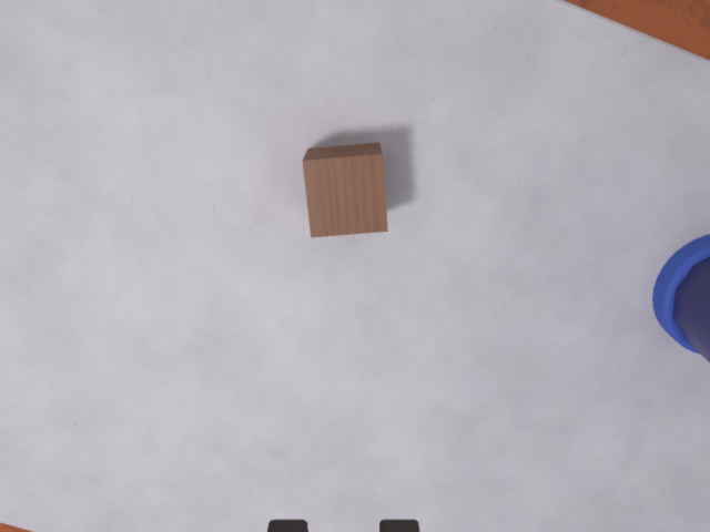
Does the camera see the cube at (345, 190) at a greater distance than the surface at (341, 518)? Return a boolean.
false
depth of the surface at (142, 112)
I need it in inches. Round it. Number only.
16
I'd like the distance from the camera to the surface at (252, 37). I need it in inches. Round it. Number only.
16
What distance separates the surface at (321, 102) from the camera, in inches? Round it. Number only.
16
